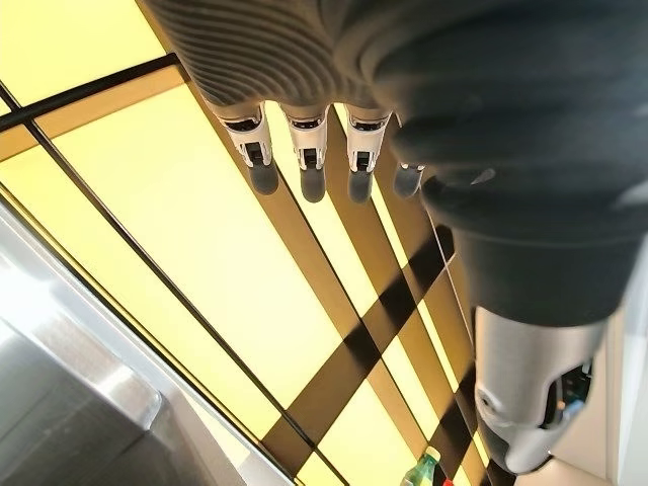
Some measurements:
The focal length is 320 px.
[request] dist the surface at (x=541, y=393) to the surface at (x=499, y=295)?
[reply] 2.5 centimeters
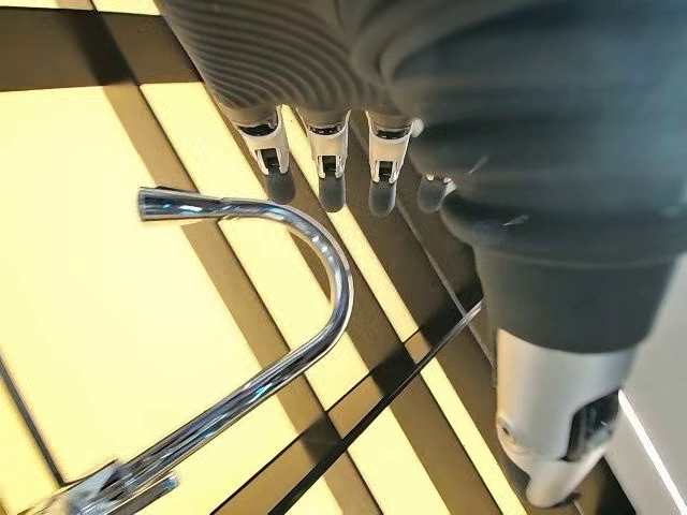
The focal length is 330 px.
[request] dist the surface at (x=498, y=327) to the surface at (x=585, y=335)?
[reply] 1.4 centimeters
